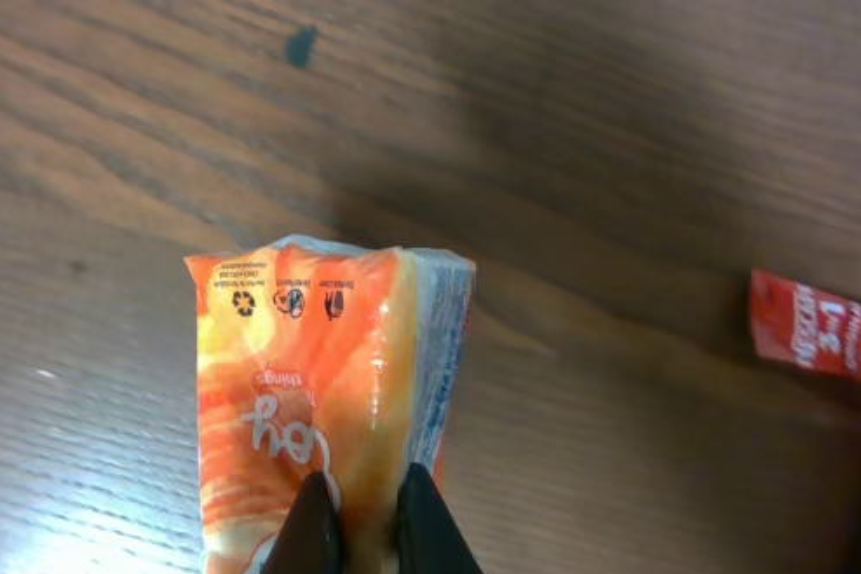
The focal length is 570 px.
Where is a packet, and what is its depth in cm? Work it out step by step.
Pixel: (823, 332)
Edge pixels: (824, 372), (844, 299)
Size in the image = sqrt((844 - 824)^2 + (372 - 299)^2) = 76 px
Real size ≈ 2.8 cm
Depth = focal length * real size / size in the image = 570 * 2.8 / 76 = 21.0 cm
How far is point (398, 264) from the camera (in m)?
0.08
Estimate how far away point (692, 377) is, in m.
0.20
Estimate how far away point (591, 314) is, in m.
0.20
